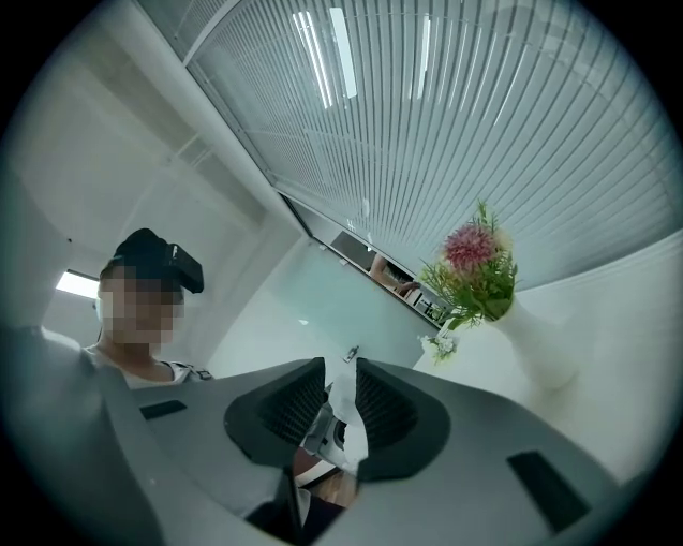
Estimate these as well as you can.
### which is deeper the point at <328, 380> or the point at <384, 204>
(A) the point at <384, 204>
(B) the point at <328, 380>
(B)

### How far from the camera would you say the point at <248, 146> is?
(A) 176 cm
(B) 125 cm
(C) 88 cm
(C)

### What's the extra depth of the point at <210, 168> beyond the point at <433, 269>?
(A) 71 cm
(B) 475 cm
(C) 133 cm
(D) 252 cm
(C)

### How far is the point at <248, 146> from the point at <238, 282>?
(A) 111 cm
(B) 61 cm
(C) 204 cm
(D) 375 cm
(C)

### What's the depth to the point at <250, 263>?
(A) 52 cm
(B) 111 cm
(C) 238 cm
(C)

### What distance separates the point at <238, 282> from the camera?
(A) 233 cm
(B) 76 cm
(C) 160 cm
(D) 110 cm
(A)

